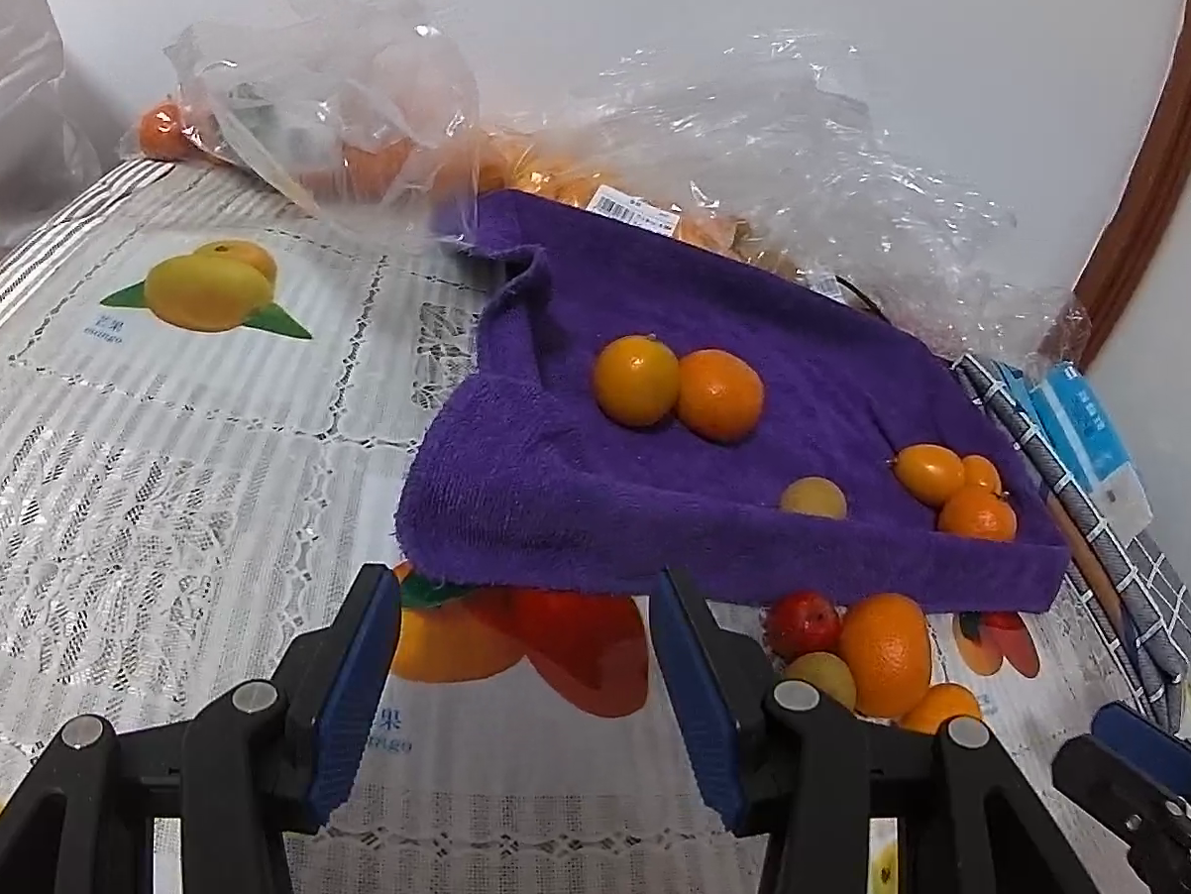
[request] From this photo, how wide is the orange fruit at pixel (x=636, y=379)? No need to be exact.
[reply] about 3 cm
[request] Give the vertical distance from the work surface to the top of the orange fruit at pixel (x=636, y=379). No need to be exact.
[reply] about 3 cm
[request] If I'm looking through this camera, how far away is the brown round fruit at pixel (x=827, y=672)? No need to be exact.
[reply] about 15 cm
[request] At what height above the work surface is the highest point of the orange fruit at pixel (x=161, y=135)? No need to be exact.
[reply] about 3 cm
